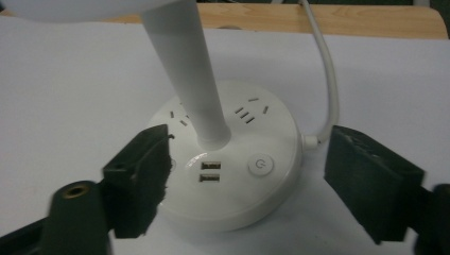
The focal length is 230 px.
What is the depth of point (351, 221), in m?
0.147
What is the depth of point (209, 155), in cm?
15.7
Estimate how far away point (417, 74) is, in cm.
20.6
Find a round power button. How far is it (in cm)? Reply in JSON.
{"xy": [260, 164], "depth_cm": 14.7}
